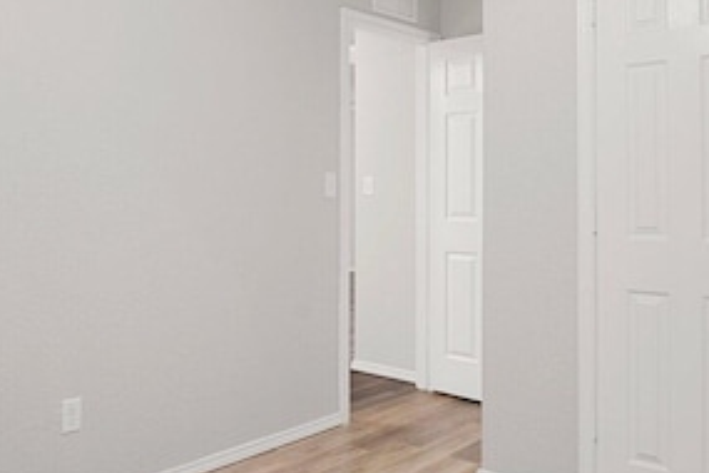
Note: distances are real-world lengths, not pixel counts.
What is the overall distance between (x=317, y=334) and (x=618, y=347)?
5.15 ft

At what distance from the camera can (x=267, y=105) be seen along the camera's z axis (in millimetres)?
3506

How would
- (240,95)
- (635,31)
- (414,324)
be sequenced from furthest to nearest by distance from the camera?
(414,324) → (240,95) → (635,31)

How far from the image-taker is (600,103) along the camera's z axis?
9.13 ft

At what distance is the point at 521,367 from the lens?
3.05 meters

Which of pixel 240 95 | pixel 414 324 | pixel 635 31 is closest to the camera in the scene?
pixel 635 31

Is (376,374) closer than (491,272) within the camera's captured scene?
No

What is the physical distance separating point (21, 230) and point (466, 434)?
7.79 ft

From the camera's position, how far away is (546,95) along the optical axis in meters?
2.92

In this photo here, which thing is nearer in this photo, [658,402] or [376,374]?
[658,402]

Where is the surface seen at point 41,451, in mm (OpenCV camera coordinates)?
(-1158, 786, 2770)

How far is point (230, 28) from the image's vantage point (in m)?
3.32

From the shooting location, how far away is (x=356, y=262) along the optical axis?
4.98 m

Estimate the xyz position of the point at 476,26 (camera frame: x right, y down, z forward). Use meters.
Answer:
(0.74, -1.29, 4.46)

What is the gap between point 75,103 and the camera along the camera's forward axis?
280cm

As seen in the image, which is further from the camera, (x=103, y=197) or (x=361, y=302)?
(x=361, y=302)

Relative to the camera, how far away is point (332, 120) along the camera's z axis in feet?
12.6

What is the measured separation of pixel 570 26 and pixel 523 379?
141 cm

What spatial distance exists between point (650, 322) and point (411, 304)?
2.18 metres

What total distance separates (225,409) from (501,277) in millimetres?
1382

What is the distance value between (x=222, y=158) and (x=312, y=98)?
65 cm

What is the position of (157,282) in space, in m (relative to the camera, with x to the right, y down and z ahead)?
(-0.83, 0.19, 3.11)

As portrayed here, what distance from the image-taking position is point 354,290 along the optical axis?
5.29 metres
